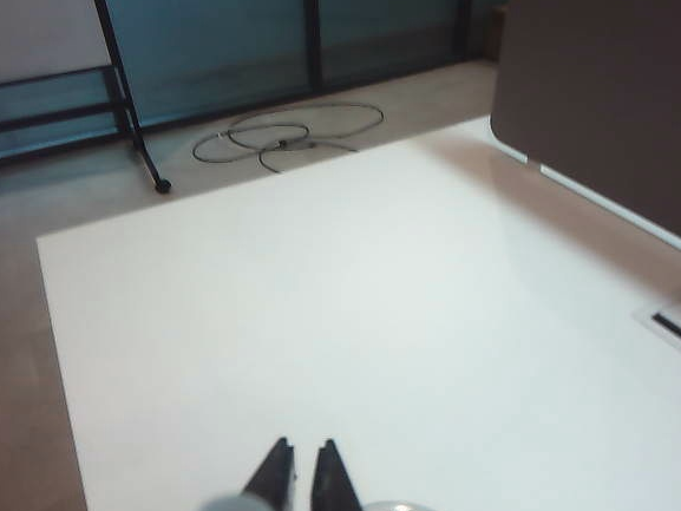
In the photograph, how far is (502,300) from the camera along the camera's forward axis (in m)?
0.609

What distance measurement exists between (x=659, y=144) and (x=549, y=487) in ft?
1.444

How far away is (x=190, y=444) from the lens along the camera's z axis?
18.73 inches

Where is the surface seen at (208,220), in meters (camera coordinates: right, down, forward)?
(-0.187, -0.050, 0.766)

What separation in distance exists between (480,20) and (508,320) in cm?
314.5

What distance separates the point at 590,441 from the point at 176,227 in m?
0.569

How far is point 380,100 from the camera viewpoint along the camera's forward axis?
283.1 centimetres

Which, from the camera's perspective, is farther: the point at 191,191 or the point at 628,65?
the point at 191,191

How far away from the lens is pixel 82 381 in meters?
0.538

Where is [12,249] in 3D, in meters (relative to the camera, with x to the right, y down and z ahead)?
(-1.101, -0.020, 1.848)

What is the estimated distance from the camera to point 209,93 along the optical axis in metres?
2.631

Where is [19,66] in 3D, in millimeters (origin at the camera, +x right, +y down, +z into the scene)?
(-1027, -605, 1752)

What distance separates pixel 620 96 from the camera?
66.2 centimetres

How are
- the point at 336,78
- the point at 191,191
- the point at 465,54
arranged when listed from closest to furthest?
the point at 191,191 → the point at 336,78 → the point at 465,54

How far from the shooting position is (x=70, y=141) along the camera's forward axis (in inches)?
95.19

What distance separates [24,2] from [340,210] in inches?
58.95

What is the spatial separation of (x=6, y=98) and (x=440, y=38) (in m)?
2.324

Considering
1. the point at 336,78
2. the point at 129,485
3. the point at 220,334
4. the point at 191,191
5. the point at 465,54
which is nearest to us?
the point at 129,485

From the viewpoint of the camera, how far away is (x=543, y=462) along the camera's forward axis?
17.64 inches

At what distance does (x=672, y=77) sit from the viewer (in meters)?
0.594

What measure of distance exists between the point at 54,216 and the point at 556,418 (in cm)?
198.4

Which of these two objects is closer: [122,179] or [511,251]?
[511,251]

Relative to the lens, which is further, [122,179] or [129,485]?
[122,179]
